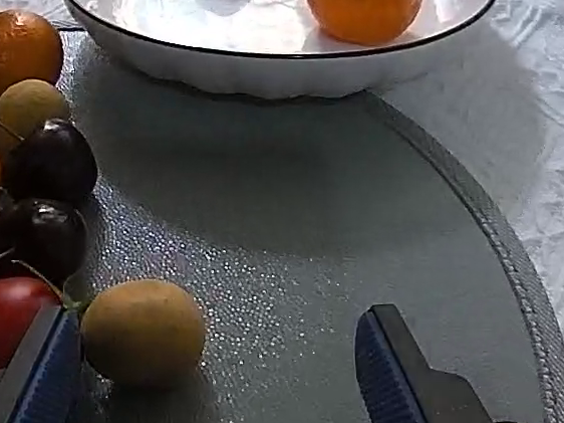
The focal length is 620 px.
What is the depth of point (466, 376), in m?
0.13
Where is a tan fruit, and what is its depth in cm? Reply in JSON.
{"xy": [145, 333], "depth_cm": 12.5}
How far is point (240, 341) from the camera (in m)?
0.15
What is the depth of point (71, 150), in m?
0.17
